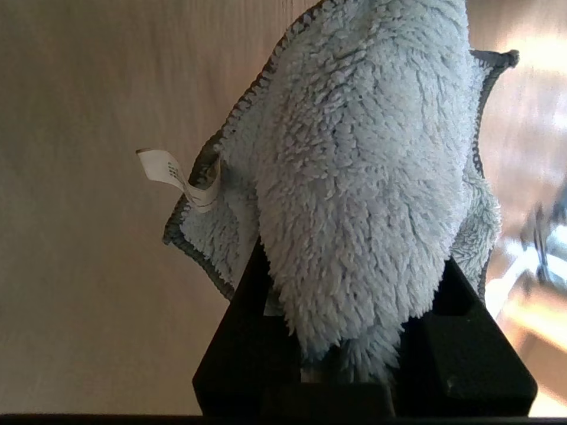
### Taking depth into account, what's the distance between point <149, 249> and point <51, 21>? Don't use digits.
thirteen centimetres

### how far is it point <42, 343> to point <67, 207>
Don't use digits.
eight centimetres

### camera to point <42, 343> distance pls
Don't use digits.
twenty-two centimetres

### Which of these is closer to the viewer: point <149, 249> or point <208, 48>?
point <208, 48>

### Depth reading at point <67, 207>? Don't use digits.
twenty centimetres

